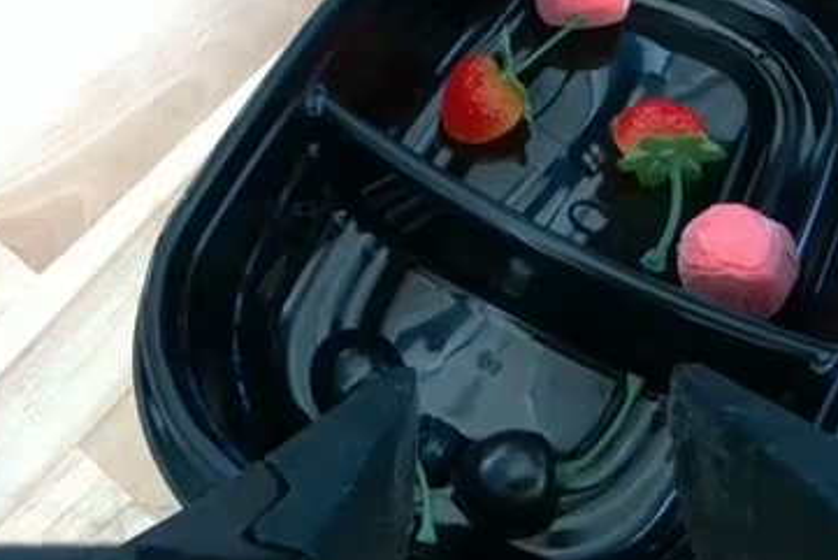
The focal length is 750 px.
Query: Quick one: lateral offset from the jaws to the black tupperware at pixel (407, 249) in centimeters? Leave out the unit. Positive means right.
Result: -2.5
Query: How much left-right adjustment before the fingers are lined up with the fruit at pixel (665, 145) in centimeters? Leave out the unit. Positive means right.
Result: 4.9
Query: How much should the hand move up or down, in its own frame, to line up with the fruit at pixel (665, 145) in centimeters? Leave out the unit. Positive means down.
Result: -1.6
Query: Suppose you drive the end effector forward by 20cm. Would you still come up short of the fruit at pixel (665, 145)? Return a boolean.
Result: False
